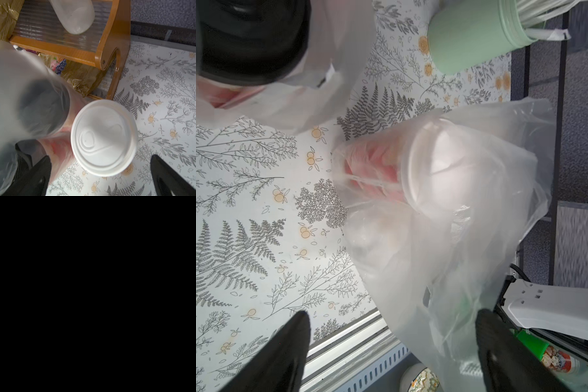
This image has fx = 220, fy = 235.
Determine the displacement, expressed in the gripper frame, that brings the fingertips to the black-lidded cup at (253, 41).
A. left 66 mm, up 102 mm, forward 64 mm B. right 66 mm, down 102 mm, forward 64 mm C. left 66 mm, down 102 mm, forward 64 mm D. right 66 mm, up 102 mm, forward 64 mm
A
Is the white-lidded cup at (439, 177) still farther away than 200 mm along the line the tool tip is pointing?
A. Yes B. No
B
Relative to where the hand is now, is the white-lidded cup at (439, 177) left or right?
A. left B. right
B
